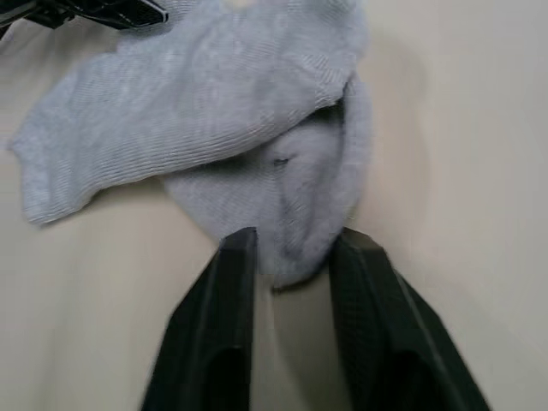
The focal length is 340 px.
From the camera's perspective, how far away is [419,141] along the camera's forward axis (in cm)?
10.4

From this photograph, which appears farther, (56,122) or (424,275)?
(56,122)

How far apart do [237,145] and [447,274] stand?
0.221 feet

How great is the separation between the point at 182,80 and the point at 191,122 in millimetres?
36

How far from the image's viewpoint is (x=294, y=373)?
0.087m

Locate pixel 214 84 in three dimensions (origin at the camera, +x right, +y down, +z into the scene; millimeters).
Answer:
(-20, -41, 114)

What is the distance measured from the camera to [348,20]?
0.103 meters

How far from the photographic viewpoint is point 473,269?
8.6cm

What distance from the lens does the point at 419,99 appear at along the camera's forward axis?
0.111 metres

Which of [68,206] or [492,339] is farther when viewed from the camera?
[68,206]

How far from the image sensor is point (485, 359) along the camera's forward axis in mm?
77

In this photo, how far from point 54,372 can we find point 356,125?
0.130m

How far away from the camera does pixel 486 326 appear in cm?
8.0

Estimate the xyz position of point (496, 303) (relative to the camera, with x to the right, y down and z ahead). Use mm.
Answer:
(54, 24, 81)

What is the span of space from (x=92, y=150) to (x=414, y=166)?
119 millimetres

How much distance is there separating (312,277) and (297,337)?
1.6 cm

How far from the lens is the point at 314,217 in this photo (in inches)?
3.52

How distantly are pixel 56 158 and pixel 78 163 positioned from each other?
2.3 cm

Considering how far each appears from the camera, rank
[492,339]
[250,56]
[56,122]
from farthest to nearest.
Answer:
[56,122] → [250,56] → [492,339]

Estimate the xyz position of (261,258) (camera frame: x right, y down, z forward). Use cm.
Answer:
(-0.3, 1.5, 9.5)

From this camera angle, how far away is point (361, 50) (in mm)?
98

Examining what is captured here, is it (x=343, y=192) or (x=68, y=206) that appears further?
(x=68, y=206)

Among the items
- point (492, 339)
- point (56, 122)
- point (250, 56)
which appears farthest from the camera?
point (56, 122)
